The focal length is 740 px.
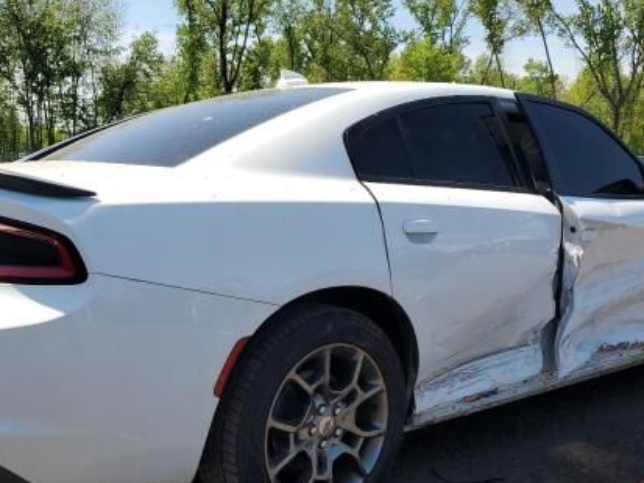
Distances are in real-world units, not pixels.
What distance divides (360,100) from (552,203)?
1.02 metres

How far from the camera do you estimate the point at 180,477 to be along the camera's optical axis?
213cm

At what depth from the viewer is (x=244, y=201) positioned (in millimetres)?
2221

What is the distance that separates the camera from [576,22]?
40684 millimetres

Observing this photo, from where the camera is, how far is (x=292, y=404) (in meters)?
2.40

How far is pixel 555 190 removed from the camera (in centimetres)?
330

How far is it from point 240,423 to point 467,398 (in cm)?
108

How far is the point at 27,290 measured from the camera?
1910mm

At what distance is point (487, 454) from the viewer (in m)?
3.20

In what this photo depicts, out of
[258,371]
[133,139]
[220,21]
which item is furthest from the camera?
[220,21]

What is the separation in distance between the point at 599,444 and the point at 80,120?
36.2 metres

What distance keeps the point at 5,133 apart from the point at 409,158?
41897 millimetres

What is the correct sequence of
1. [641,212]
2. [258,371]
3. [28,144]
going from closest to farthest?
1. [258,371]
2. [641,212]
3. [28,144]

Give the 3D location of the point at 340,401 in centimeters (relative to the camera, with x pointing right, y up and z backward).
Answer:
(6, -54, -248)

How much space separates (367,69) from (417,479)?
44924 millimetres

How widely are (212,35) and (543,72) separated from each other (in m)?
29.2

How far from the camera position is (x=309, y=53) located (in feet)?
150

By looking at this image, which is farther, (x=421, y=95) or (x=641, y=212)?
(x=641, y=212)

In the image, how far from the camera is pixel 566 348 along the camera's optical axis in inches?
129

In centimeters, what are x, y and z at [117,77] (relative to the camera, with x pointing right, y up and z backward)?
(-982, 787, -3587)

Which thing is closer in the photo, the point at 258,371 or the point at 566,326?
the point at 258,371

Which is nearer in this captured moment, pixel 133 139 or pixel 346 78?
pixel 133 139

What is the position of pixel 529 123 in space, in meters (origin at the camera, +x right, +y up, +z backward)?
(0.93, 0.52, -3.40)
